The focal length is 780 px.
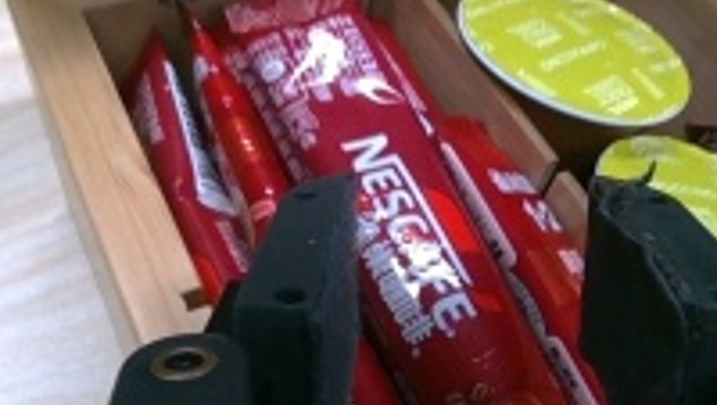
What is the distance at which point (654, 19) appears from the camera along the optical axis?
0.20 m

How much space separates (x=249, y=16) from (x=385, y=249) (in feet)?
0.20

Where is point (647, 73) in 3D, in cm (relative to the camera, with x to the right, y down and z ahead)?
(6.2, -2.8, 16.4)

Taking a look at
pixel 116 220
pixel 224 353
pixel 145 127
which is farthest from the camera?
pixel 145 127

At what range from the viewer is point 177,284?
0.12 meters

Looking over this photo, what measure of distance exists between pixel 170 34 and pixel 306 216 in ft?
0.29

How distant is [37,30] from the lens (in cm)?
15.0

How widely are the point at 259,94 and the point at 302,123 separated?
1.5 centimetres

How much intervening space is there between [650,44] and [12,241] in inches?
6.53

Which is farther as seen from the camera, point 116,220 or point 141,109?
point 141,109

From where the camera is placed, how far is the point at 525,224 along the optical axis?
0.437ft

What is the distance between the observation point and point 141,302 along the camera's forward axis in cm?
12.0

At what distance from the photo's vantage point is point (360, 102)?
0.464 feet

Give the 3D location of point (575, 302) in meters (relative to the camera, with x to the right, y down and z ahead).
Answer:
(0.036, 0.017, 0.127)

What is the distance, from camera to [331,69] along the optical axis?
147mm

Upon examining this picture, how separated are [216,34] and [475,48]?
0.171ft

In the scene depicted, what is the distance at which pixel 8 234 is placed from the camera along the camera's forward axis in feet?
0.68

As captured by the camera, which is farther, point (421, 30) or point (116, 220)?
point (421, 30)

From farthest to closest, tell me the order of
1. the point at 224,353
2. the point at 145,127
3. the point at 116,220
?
the point at 145,127 > the point at 116,220 > the point at 224,353

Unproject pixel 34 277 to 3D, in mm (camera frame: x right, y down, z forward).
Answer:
(-82, 19, 202)

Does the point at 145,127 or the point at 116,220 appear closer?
the point at 116,220

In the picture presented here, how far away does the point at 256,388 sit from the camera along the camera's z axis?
75 mm
